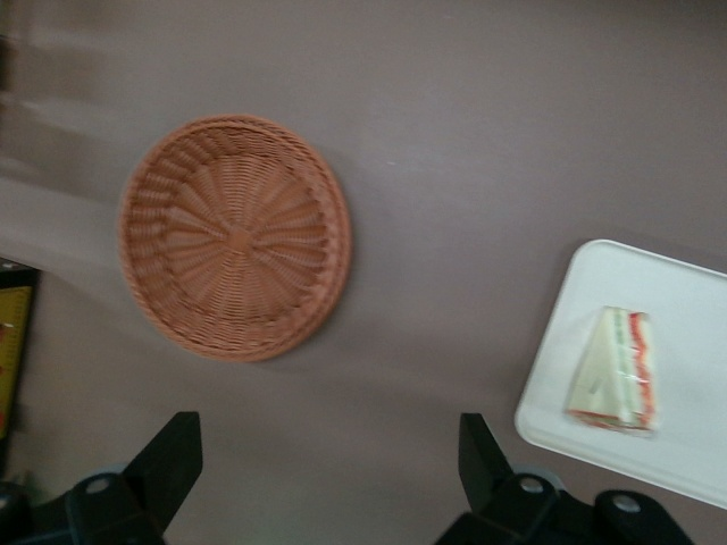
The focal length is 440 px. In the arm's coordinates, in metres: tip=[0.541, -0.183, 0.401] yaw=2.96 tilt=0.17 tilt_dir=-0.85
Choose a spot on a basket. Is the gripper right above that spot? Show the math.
Basket: at (235, 227)
Spot straight below the gripper: (397, 299)
Error right in the image ≈ -0.203 m
Error up in the image ≈ 0.094 m
Image right, in the arm's axes = (cos(yaw), sin(yaw)) = (cos(2.96), sin(2.96)) = (-0.984, 0.181)
Image up, in the arm's axes = (-sin(yaw), cos(yaw)) = (-0.181, -0.984)
Move = error right × image right + error up × image up = -0.203 × (-0.984, 0.181) + 0.094 × (-0.181, -0.984) = (0.183, -0.129) m
New position = tip + move = (0.541, -0.183) + (0.183, -0.129) = (0.724, -0.312) m
Distance to move = √(0.183² + (-0.129)²) = 0.224 m
Lined up (within 0.02 m)? 0.224 ≥ 0.02, so no
